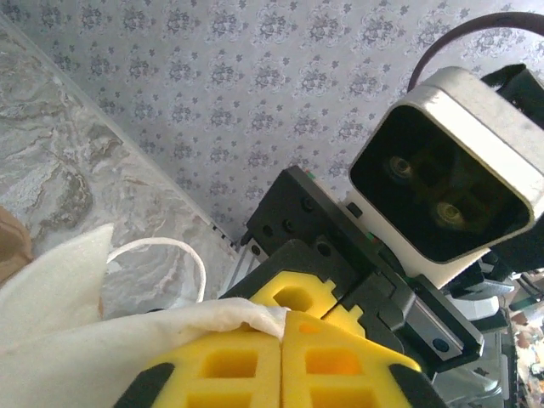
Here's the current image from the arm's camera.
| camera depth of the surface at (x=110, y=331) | 7.3 cm |
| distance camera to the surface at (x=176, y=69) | 64.4 cm |
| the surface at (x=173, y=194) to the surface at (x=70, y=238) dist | 24.0 cm |
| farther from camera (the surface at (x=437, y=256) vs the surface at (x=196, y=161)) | the surface at (x=196, y=161) |
